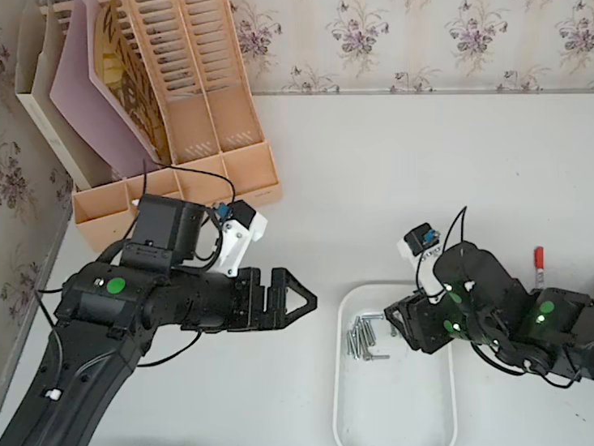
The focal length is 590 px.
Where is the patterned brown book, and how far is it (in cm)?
(122, 70), 99.4 cm
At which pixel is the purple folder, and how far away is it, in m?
(91, 116), 0.849 m
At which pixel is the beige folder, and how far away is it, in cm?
(37, 63), 84.2 cm
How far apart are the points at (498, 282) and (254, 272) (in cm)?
26.3
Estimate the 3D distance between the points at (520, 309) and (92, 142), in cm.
66.7
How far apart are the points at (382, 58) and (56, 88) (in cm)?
61.0
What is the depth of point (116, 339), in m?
0.481
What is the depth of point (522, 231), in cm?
101.0
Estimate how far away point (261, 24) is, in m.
1.155
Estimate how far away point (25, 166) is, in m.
0.981
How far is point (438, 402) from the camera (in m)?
0.840
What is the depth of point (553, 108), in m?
1.233
